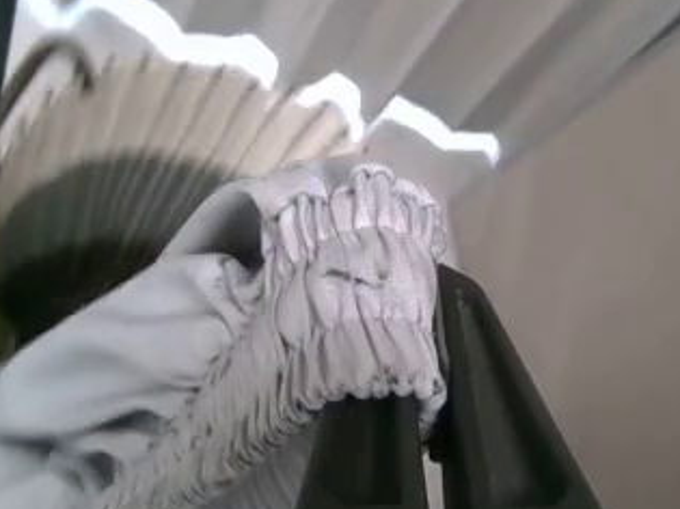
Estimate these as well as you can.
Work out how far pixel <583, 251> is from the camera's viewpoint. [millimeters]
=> 1229 millimeters
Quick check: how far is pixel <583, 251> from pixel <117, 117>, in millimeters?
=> 837 millimeters
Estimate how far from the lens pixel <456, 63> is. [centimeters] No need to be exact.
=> 145 centimeters
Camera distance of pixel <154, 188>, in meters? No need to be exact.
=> 0.86 meters
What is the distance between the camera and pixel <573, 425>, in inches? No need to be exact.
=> 45 inches
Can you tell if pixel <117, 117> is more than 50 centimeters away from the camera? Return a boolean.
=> true
